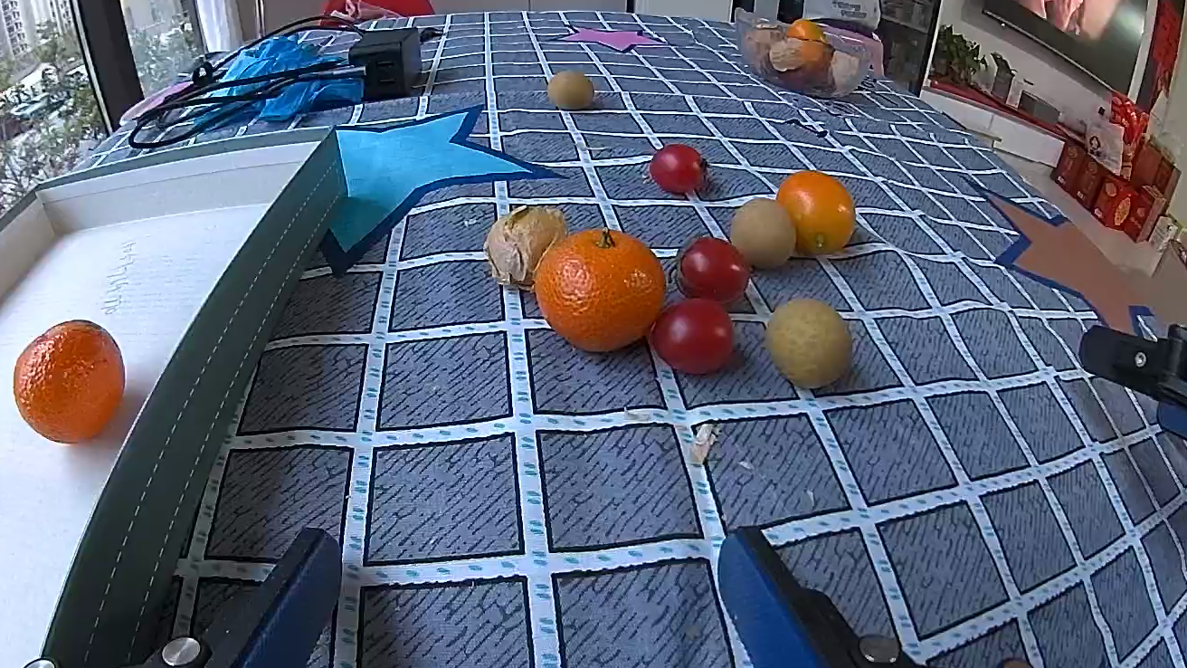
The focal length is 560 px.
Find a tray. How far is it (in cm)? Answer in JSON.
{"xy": [186, 246], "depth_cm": 20.8}
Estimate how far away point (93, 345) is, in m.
0.125
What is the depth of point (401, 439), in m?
0.144
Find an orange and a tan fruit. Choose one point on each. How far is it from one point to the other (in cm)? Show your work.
Orange: pixel (598, 283), depth ≈ 14.6 cm
Tan fruit: pixel (810, 345), depth ≈ 14.2 cm
Offset in the image plane ≈ 6.3 cm
Depth offset = 14.6 − 14.2 = 0.4 cm
Distance = √(offset in the image plane² + depth offset²) = √(6.3² + 0.4²) = 6.3 cm
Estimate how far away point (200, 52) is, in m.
1.300
